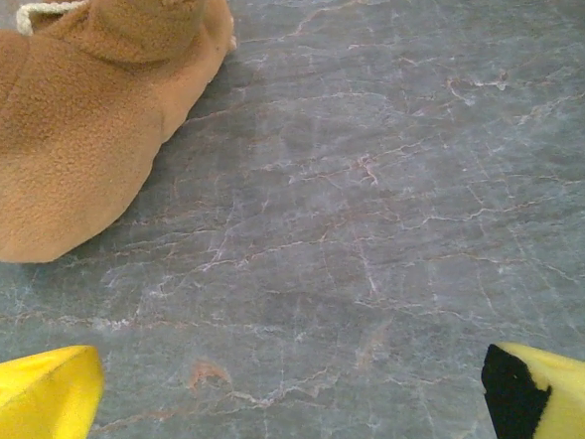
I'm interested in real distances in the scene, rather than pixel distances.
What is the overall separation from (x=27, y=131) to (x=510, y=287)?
227 mm

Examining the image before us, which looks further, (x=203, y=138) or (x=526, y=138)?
(x=203, y=138)

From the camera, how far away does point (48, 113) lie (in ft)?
0.561

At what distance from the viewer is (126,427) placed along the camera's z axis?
0.167 meters

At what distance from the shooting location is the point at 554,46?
10.53 inches

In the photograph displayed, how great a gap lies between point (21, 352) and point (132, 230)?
0.267 feet

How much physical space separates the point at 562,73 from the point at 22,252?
32.9 centimetres

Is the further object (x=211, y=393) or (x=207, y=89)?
(x=207, y=89)

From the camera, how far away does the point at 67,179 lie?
0.583 ft

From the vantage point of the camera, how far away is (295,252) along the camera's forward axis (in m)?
0.204

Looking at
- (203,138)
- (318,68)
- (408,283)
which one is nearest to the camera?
(408,283)

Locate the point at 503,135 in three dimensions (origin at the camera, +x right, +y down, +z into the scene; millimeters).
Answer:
(123, -49, 230)

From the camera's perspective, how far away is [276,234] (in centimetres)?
21.2

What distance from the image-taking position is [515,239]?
192 millimetres

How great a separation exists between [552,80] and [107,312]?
0.298 m

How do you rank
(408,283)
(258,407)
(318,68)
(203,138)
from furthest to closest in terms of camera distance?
(318,68) → (203,138) → (408,283) → (258,407)

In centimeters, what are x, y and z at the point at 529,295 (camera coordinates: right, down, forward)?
(10.7, 3.4, 17.6)

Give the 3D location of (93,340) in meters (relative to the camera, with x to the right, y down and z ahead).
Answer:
(-0.099, 0.060, 0.191)

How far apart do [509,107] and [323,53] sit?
0.136m

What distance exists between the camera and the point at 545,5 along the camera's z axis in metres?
0.294

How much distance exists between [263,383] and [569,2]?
0.341m

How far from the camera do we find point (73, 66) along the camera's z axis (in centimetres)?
17.9

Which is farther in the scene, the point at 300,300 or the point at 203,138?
the point at 203,138
